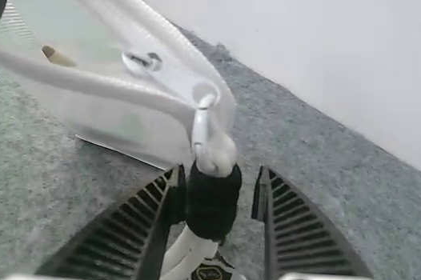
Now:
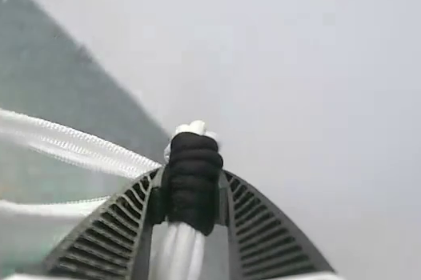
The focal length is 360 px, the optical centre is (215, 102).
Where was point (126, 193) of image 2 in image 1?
on the gripper
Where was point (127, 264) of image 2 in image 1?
on the gripper
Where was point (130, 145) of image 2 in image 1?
[301, 135]
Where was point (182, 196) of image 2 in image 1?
moved
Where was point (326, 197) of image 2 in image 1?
out of view
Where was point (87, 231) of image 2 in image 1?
on the gripper
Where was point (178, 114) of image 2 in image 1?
[351, 94]
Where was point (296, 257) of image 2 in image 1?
on the gripper
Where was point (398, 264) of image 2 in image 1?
out of view
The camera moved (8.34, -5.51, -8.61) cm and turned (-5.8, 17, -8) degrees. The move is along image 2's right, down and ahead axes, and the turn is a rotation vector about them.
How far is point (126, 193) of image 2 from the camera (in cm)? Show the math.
In image 1: it moves with the camera, so can't triangulate
Estimated depth ≈ 11.0 cm
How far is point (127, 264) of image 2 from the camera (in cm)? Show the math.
In image 1: it moves with the camera, so can't triangulate
Estimated depth ≈ 8.2 cm
